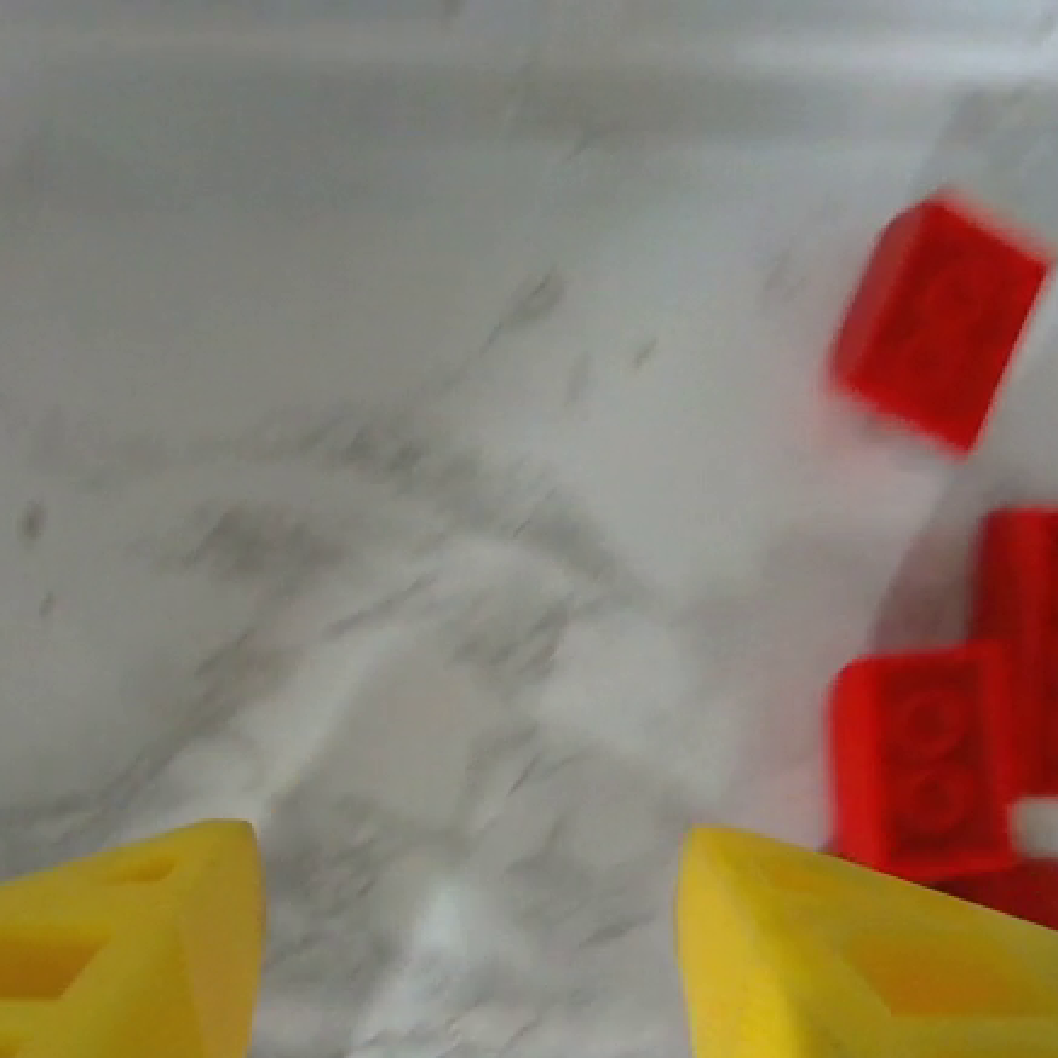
<question>Determine the physical width of the red lego at pixel (952, 279). Reply in plain English.</question>
<answer>About 3.5 cm across.</answer>
<question>distance camera the red lego at pixel (952, 279)
Reply in plain English.</question>
<answer>I'd say 20.1 cm.</answer>
